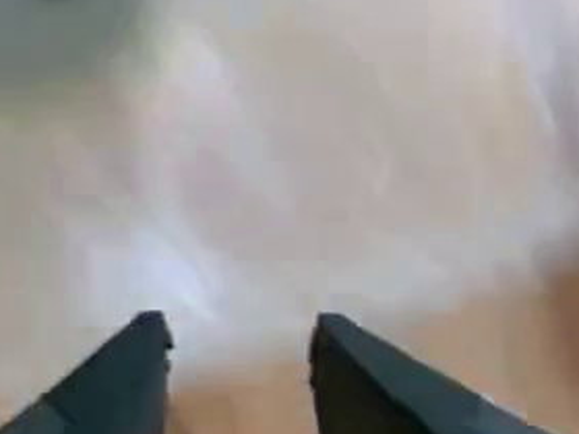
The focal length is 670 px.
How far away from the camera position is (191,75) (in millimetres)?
258

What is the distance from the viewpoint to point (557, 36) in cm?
32.1

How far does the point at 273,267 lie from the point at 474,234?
0.297ft

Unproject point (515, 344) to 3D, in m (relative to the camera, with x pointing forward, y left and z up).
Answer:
(0.296, -0.094, -0.054)

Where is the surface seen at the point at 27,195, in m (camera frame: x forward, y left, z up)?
(0.231, 0.094, 0.008)

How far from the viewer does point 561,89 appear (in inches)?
12.53

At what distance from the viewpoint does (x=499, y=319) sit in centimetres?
29.5

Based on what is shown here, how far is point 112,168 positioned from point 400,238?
12.0 centimetres

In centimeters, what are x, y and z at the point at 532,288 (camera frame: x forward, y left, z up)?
(30.2, -10.2, -3.1)

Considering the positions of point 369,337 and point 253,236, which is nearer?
point 369,337

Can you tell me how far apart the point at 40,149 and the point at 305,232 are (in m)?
0.106

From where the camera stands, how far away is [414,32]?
0.969ft

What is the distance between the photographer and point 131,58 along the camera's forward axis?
25.0cm

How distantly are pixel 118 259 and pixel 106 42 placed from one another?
8.2 centimetres

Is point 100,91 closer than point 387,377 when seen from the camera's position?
No

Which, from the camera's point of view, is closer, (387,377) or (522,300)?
(387,377)

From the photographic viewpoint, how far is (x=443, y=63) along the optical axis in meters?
0.299

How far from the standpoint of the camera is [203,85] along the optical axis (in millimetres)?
259

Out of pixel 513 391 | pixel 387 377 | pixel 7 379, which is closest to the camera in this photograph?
pixel 387 377

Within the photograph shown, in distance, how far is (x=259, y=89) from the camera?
267mm

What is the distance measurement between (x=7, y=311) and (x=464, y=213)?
18.8cm

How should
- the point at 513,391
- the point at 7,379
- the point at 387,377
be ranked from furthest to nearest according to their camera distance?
the point at 513,391 → the point at 7,379 → the point at 387,377

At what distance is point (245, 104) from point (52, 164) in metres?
0.078
